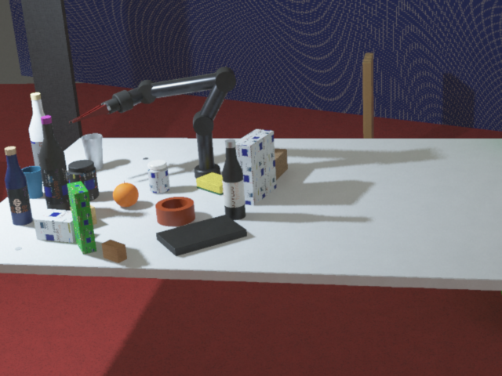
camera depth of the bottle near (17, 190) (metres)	2.38
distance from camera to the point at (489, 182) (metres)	2.51
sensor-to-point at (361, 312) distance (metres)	3.26
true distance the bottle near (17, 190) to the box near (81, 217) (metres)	0.32
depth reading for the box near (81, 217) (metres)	2.16
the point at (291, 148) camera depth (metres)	2.93
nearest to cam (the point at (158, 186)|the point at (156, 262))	point at (156, 262)
